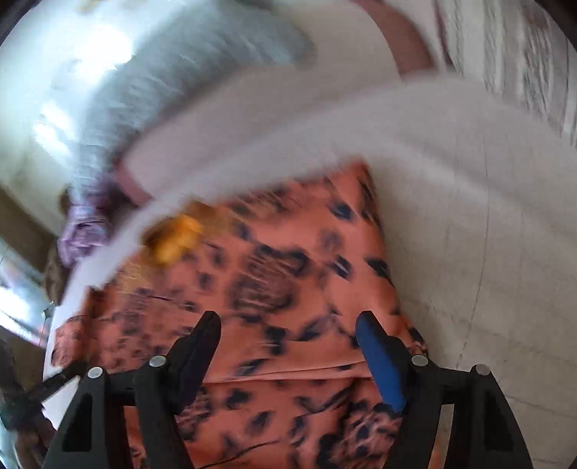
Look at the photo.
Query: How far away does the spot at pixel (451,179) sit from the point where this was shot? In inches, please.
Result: 6.8 in
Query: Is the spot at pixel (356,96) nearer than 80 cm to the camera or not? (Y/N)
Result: Y
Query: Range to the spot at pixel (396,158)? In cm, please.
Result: 21.7 cm
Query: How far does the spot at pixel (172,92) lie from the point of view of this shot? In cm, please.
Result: 32.0 cm
